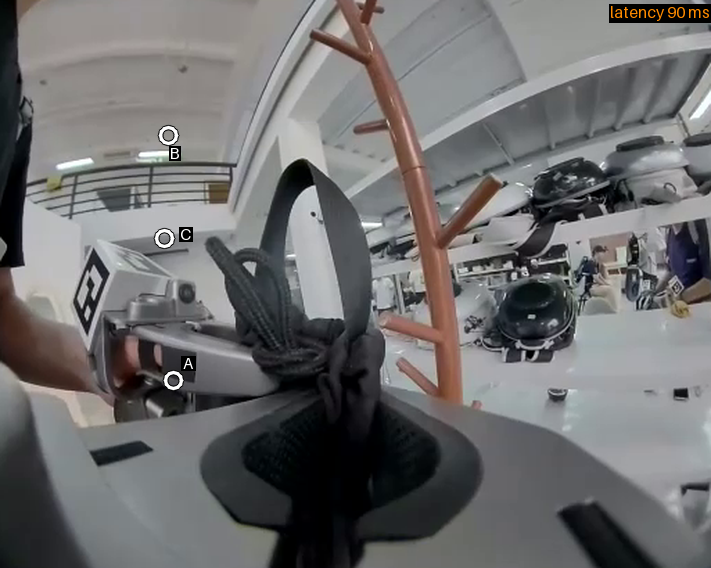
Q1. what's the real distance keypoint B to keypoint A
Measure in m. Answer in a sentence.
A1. That's roughly 6.59 m.

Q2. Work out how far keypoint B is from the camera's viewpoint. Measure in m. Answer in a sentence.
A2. The depth is 3.34 m.

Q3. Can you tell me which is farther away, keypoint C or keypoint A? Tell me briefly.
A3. Farther: keypoint C

